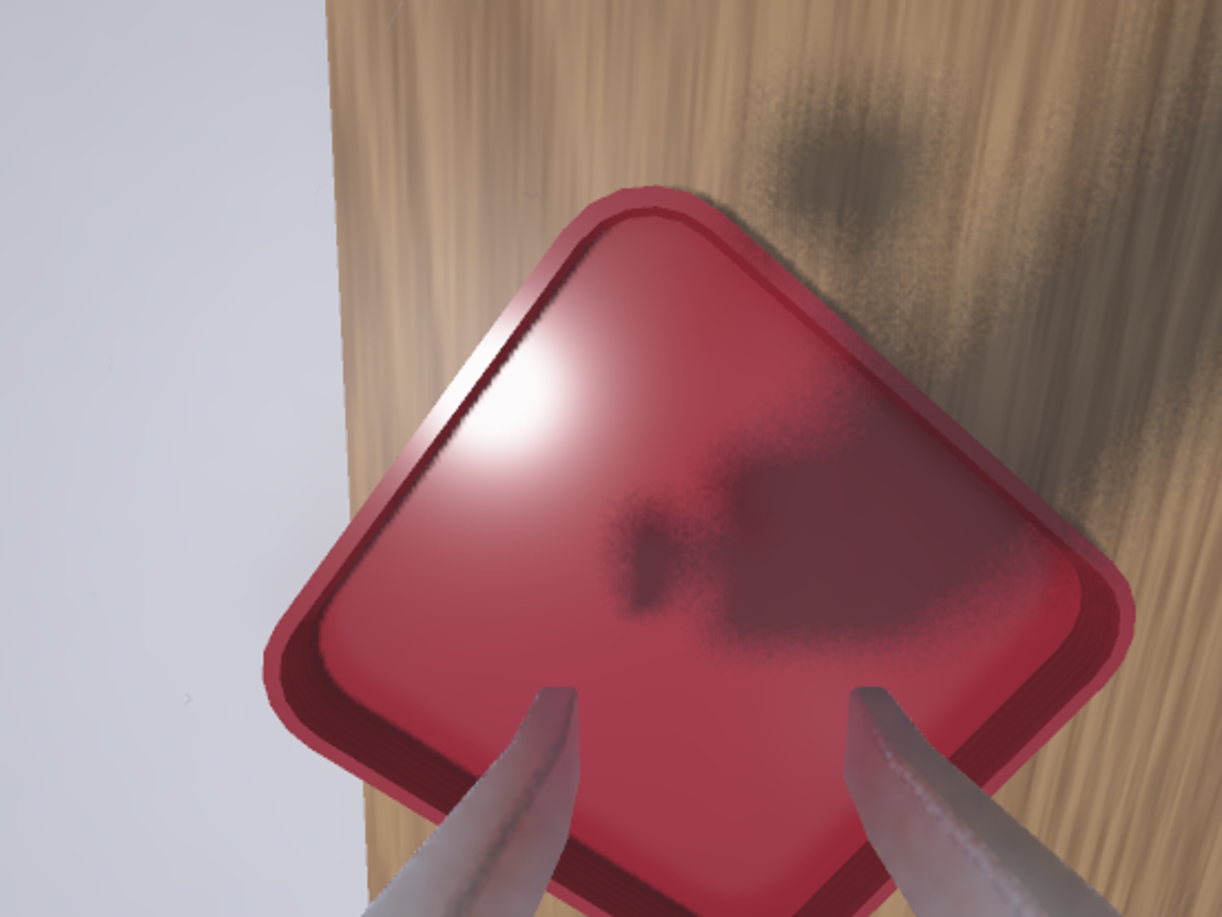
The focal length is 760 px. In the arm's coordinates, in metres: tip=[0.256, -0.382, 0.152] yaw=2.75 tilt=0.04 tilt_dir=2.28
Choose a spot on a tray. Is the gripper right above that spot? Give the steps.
Tray: pixel (694, 590)
Spot straight below the gripper: (689, 596)
Error right in the image ≈ 0.001 m
Error up in the image ≈ 0.003 m
Image right, in the arm's axes = (cos(yaw), sin(yaw)) = (cos(2.75), sin(2.75)) = (-0.924, 0.382)
Image up, in the arm's axes = (-sin(yaw), cos(yaw)) = (-0.382, -0.924)
Move = error right × image right + error up × image up = 0.001 × (-0.924, 0.382) + 0.003 × (-0.382, -0.924) = (-0.002, -0.002) m
Goal = tip + move = (0.256, -0.382) + (-0.002, -0.002) = (0.254, -0.384) m
Distance to move = √((-0.002)² + (-0.002)²) = 0.003 m
Lined up (within 0.02 m)? 0.003 < 0.02, so yes
